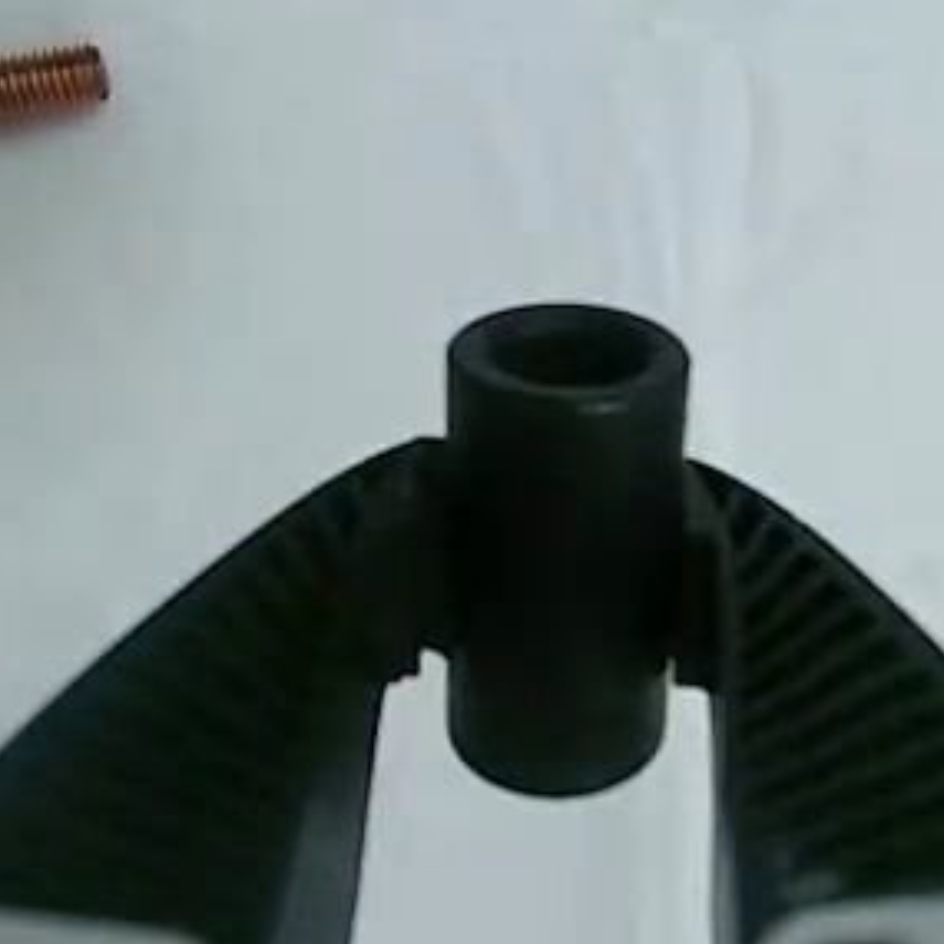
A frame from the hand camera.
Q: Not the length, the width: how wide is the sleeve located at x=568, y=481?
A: 19 millimeters
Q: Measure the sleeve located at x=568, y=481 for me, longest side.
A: 42 millimeters
